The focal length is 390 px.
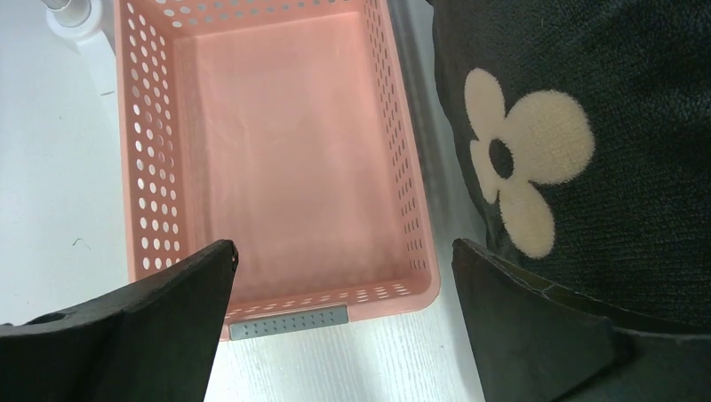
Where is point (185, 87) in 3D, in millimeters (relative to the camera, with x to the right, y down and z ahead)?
(-165, -110, 366)

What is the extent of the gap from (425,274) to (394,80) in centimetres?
14.5

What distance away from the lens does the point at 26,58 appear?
14.67 inches

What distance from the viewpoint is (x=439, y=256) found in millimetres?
343

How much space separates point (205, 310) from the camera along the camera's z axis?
0.384 ft

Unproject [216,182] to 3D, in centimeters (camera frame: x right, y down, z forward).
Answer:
(-12.8, -1.7, 35.1)

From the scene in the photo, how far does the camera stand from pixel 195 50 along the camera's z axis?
0.372 metres

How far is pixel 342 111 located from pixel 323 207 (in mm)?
93

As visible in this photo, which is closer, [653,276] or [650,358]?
[650,358]

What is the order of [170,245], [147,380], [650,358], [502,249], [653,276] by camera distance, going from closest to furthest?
[650,358]
[147,380]
[653,276]
[502,249]
[170,245]

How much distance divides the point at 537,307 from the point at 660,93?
3.55 inches

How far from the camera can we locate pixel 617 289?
143 mm

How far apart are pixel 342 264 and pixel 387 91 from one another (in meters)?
0.153

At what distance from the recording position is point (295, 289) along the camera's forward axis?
336 mm

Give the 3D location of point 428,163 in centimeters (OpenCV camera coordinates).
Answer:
(6.7, -3.4, 35.7)

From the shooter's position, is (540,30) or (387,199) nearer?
(540,30)

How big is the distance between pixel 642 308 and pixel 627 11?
10.2 cm

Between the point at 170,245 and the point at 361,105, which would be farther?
the point at 361,105

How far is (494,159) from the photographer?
207 mm

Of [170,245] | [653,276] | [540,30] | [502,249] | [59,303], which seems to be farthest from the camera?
[59,303]

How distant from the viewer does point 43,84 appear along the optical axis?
36.8cm

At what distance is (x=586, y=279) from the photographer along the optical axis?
0.155m

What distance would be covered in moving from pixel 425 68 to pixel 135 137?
26.2cm
